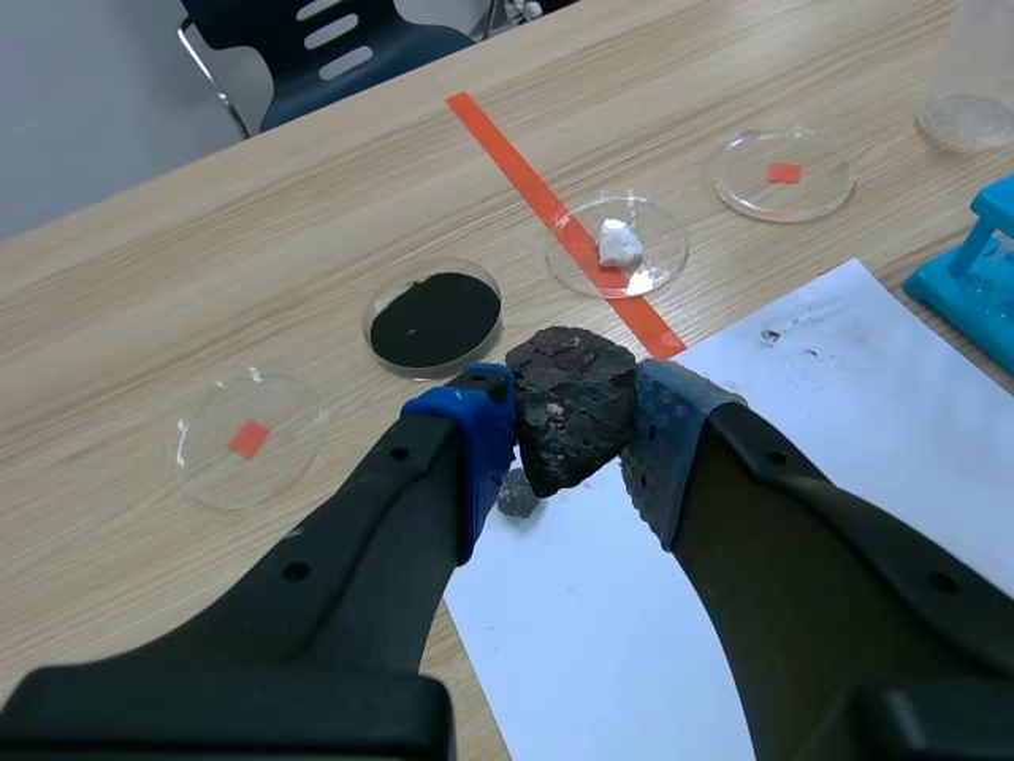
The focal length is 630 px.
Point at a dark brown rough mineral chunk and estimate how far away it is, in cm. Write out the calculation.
Pixel: (575, 411)
Edges: (516, 416), (633, 401)
Span in the image = √((633 - 516)² + (416 - 401)²) = 118 px
Actual span ≈ 2.5 cm
Depth = focal length · actual span / span in the image = 630 · 2.5 / 118 = 13.3 cm
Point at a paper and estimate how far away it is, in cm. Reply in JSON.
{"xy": [590, 638], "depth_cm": 27.6}
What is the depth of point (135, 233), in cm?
48.3
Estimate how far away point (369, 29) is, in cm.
112.5
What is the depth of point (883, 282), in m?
0.359
